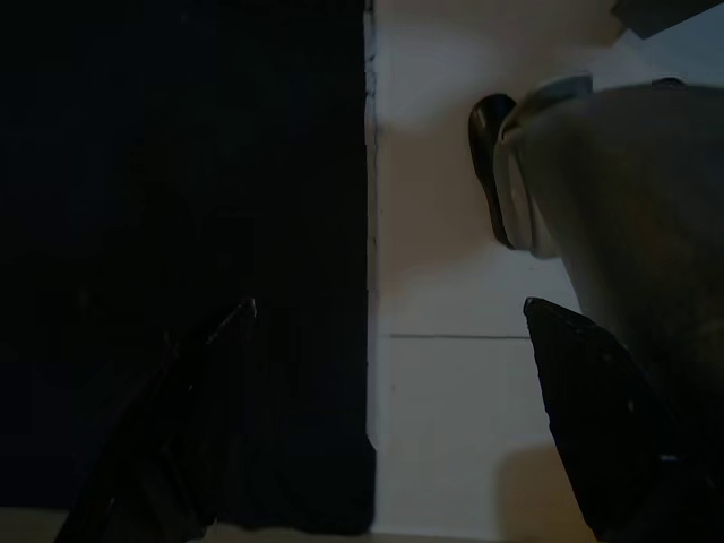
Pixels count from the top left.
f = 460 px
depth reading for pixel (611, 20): 52.6 centimetres
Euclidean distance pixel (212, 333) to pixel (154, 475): 2.9 centimetres
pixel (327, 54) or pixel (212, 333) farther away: pixel (327, 54)
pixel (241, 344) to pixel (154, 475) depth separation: 3.3 centimetres
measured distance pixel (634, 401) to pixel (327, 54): 56.2 centimetres
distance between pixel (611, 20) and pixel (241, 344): 60.4 centimetres
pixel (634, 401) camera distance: 7.3 centimetres
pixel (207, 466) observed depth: 8.0 centimetres
